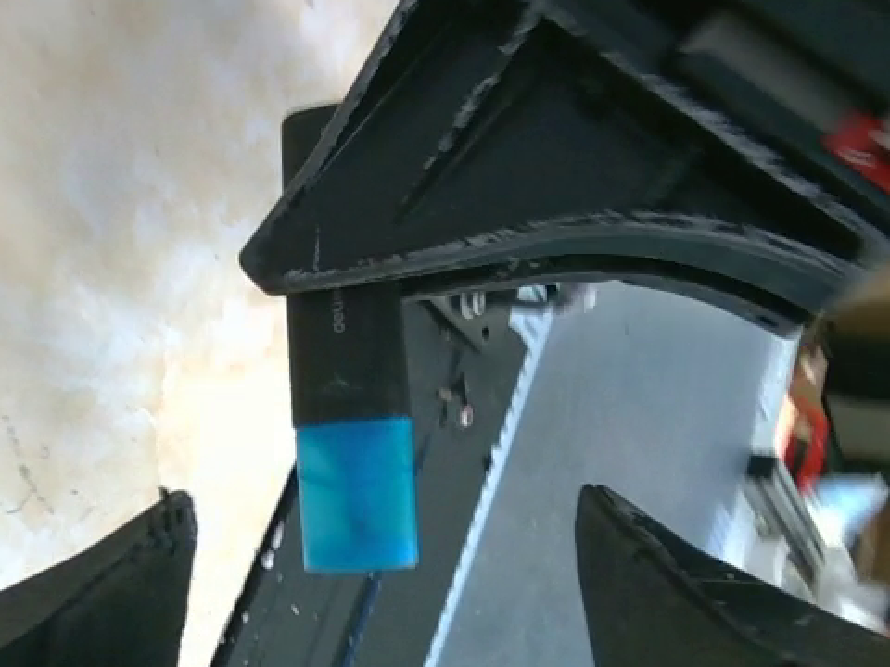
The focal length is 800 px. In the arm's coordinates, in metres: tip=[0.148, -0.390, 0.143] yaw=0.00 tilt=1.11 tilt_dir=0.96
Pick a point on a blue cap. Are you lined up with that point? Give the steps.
Blue cap: at (353, 453)
Going straight down, the gripper lands at: (57, 453)
Gap right in the picture ≈ 0.014 m
Gap up in the picture ≈ 0.007 m
Picture right, in the arm's axes = (cos(yaw), sin(yaw)) = (cos(0.00), sin(0.00)) = (1.000, 0.000)
Picture up, in the arm's axes = (-sin(yaw), cos(yaw)) = (0.000, 1.000)
Move = gap right × picture right + gap up × picture up = 0.014 × (1.000, 0.000) + 0.007 × (0.000, 1.000) = (0.014, 0.007) m
New position = tip + move = (0.148, -0.390) + (0.014, 0.007) = (0.162, -0.383) m
Length of the move = √(0.014² + 0.007²) = 0.016 m
Lined up (within 0.02 m)? 0.016 < 0.02, so yes
